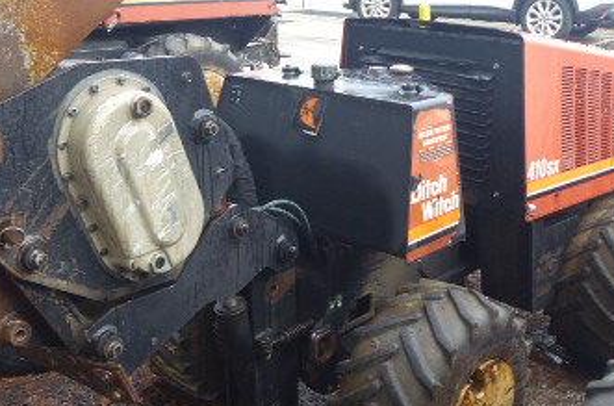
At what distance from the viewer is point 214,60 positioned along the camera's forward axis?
5824 mm

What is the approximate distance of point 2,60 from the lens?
207 centimetres

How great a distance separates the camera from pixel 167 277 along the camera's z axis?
2466mm

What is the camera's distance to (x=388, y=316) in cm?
290

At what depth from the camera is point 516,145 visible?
3323 mm

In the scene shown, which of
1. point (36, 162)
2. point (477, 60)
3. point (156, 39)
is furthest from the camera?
point (156, 39)

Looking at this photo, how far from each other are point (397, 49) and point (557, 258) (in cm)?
112

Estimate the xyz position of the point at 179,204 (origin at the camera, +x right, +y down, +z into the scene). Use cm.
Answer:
(-34, 1, 237)

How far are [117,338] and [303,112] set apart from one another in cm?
104

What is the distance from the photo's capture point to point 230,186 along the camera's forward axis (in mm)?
2623

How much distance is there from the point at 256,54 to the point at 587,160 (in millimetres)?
3472

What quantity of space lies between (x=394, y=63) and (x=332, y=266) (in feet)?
3.24

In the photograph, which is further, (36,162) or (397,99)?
(397,99)

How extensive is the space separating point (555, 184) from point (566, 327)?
0.77 meters

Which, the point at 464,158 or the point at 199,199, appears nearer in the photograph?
the point at 199,199

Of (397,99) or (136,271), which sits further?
(397,99)

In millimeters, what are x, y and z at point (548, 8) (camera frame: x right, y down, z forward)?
(3910, -3156, 14397)

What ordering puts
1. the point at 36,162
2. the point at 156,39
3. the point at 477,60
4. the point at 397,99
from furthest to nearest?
1. the point at 156,39
2. the point at 477,60
3. the point at 397,99
4. the point at 36,162

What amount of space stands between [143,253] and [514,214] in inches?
65.7

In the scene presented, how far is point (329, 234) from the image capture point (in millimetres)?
3100

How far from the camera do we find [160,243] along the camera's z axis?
7.62ft

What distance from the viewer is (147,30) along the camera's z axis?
6095mm

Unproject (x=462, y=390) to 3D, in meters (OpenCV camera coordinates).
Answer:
(0.50, 0.61, 2.87)
